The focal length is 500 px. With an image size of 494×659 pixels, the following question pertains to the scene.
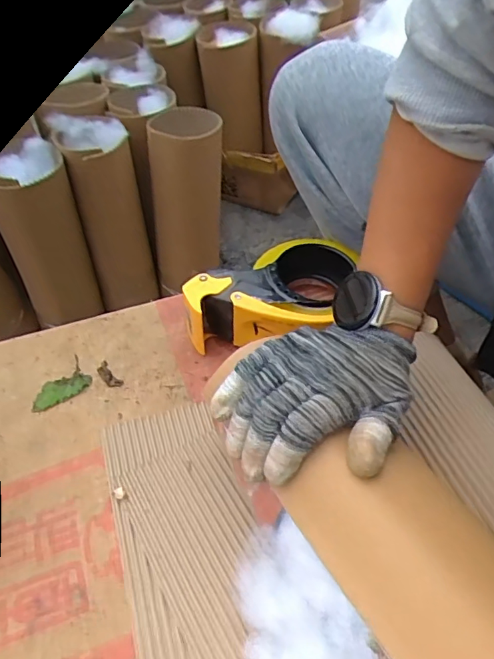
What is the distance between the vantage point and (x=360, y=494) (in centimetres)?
27.1

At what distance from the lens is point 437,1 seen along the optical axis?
0.869ft

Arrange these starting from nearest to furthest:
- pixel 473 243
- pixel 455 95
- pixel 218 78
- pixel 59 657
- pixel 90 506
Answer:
pixel 455 95
pixel 59 657
pixel 90 506
pixel 473 243
pixel 218 78

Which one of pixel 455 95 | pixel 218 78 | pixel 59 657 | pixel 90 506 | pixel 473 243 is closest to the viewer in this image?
pixel 455 95

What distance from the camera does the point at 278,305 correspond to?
0.423m

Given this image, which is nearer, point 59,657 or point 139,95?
point 59,657

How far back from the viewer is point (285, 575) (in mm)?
287

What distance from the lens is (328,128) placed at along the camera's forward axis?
15.20 inches

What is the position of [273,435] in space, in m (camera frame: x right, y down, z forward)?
(0.016, 0.063, 0.297)

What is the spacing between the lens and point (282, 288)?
17.24 inches

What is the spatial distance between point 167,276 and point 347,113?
16.67 inches

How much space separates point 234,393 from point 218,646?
0.501 ft

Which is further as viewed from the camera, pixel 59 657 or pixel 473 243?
pixel 473 243

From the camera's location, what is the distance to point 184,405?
424 millimetres

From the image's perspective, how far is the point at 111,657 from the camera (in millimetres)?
306

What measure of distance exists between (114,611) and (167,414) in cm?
14.8

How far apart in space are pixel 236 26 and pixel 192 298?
455mm

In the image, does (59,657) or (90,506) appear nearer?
(59,657)

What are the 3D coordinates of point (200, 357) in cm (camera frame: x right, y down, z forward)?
(-4.3, 2.6, 45.3)

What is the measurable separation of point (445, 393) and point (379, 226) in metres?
0.174

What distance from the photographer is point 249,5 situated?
69.1cm

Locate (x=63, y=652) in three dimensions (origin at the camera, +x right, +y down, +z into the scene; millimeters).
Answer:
(-114, 201, 308)

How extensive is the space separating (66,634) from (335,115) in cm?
40.7
